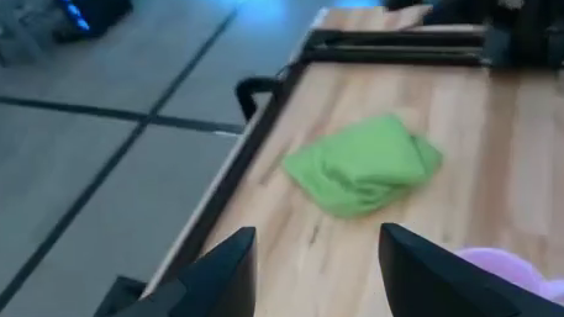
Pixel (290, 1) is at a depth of 2800 mm.
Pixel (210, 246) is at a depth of 548 mm.
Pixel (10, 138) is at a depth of 2547 mm.
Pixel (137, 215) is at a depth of 1807 mm.
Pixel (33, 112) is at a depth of 2687 mm.
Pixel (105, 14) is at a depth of 3219 mm.
